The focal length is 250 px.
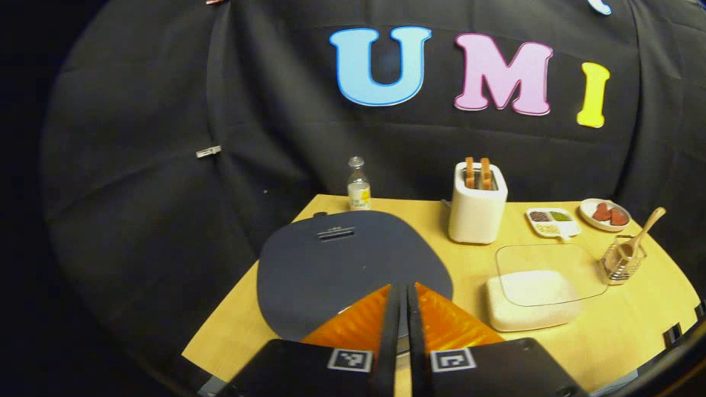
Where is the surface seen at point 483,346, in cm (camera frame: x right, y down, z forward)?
(4.4, 6.7, 6.7)

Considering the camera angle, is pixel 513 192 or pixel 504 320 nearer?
pixel 504 320

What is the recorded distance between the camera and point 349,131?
791 millimetres

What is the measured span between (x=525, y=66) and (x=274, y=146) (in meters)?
0.949

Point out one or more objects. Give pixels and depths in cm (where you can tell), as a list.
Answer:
- wire chopstick holder [620,260]
- rice cooker [350,271]: 28.1 cm
- white toaster [478,205]: 49.3 cm
- white box [535,299]: 31.4 cm
- plate [604,214]: 47.2 cm
- small divided dish [554,221]: 53.7 cm

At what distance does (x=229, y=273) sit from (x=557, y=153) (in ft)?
4.520

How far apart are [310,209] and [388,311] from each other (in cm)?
69.9

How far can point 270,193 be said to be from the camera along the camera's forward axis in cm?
92.4

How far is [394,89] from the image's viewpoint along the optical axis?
27.21 inches

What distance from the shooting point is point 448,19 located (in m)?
0.535

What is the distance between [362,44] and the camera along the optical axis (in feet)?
2.115

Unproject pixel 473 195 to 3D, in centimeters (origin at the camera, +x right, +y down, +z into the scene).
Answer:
(26.2, -0.4, 48.7)

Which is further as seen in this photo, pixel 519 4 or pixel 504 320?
pixel 519 4

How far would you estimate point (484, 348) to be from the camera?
0.216ft

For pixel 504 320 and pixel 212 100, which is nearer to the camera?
pixel 504 320

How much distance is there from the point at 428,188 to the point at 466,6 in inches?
29.47

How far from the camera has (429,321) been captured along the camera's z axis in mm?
104

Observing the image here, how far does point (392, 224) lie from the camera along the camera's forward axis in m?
0.362
